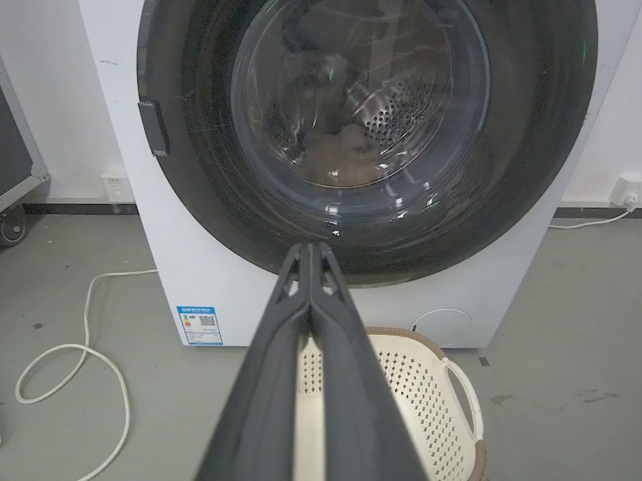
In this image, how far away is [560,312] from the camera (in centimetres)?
76.6

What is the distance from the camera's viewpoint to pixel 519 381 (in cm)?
62.8

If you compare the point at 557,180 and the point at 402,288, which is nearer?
the point at 557,180

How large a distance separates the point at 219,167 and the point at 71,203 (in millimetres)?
983

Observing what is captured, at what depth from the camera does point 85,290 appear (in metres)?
0.805

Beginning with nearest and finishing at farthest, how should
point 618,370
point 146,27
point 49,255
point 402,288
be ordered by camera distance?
point 146,27
point 402,288
point 618,370
point 49,255

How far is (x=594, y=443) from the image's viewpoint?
53.2 centimetres

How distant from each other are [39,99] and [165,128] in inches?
33.73

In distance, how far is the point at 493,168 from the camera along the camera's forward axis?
1.262ft

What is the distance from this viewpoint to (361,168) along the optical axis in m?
0.462

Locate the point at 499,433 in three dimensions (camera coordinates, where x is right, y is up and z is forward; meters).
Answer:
(0.302, -0.327, 0.551)

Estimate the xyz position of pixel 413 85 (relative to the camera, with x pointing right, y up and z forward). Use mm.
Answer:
(114, 192, 399)

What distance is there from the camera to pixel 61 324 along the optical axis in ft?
2.354

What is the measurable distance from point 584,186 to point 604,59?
87.1cm

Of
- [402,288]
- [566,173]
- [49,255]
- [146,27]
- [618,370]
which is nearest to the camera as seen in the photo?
[146,27]

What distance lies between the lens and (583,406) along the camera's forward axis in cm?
58.5

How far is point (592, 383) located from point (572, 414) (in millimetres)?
97

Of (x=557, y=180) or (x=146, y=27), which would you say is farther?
(x=557, y=180)

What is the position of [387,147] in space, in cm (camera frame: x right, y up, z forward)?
(9.1, 12.6, 44.5)

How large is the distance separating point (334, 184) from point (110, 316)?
62.5cm

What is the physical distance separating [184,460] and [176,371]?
0.541 ft

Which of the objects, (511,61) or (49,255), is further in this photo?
(49,255)

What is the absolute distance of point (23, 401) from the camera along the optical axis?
570 mm
